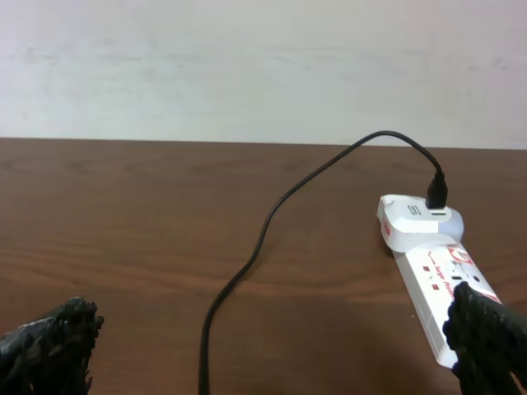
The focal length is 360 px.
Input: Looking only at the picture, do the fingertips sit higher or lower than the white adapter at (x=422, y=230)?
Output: lower
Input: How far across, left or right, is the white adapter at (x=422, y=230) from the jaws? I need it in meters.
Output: 0.146 m right
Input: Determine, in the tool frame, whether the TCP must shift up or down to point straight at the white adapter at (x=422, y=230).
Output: down
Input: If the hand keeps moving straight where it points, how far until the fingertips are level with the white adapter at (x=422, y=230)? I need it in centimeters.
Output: 21.2 cm
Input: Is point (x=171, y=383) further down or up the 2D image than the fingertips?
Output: down
